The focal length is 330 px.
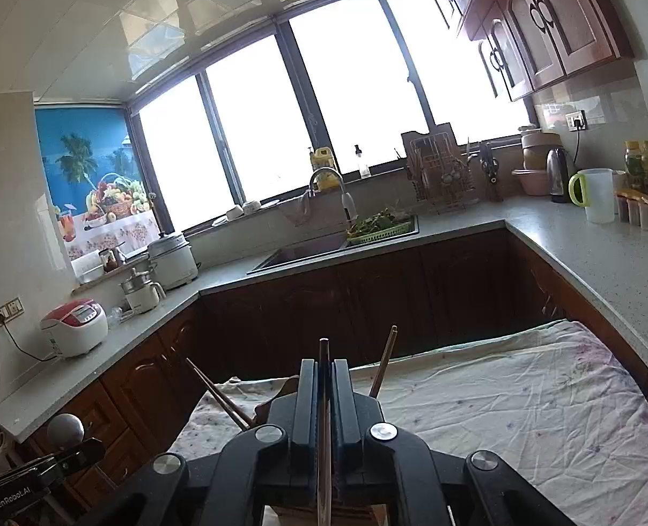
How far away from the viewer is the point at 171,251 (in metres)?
1.794

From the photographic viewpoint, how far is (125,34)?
1230 millimetres

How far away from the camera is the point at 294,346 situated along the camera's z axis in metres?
1.527

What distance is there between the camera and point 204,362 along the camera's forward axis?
4.861ft

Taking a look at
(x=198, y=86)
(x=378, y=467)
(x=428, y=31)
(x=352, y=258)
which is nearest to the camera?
(x=378, y=467)

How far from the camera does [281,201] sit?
75.76 inches

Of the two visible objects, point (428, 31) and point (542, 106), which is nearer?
point (542, 106)

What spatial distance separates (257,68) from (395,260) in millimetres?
1600

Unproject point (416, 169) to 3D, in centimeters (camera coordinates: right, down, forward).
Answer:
(44.8, -45.9, 152.0)

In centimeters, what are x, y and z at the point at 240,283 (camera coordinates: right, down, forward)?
(-38.6, 9.4, 148.6)

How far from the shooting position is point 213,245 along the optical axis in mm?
2132

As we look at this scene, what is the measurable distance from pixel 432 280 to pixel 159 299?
132.3 centimetres

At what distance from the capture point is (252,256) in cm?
197.5

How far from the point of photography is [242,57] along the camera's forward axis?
6.218 ft

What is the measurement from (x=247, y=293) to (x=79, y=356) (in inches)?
32.94

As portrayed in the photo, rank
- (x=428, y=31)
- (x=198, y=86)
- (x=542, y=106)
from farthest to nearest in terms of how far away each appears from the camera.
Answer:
(x=198, y=86) → (x=428, y=31) → (x=542, y=106)

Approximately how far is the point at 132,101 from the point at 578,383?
296.0cm

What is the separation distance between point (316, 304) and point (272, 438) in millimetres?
1363

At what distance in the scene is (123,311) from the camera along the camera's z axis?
158.3 centimetres

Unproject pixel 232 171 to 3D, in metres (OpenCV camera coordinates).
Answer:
(-0.624, -0.628, 2.138)

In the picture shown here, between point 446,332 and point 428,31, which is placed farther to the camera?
point 428,31

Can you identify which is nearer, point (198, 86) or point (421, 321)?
point (421, 321)

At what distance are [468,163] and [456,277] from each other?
60.1cm
